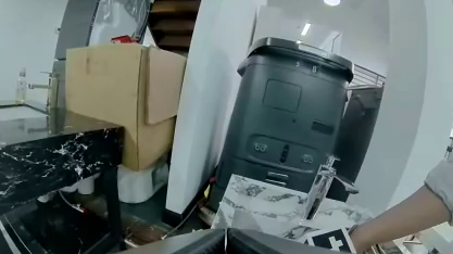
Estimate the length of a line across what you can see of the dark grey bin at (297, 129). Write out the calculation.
True size ≈ 55.0 cm
Edges: (229, 122), (334, 150)
Size in the image = √((334 − 229)² + (150 − 122)²) = 109 px
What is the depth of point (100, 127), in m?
0.473
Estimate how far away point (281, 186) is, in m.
0.780
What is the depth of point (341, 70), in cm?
62.9
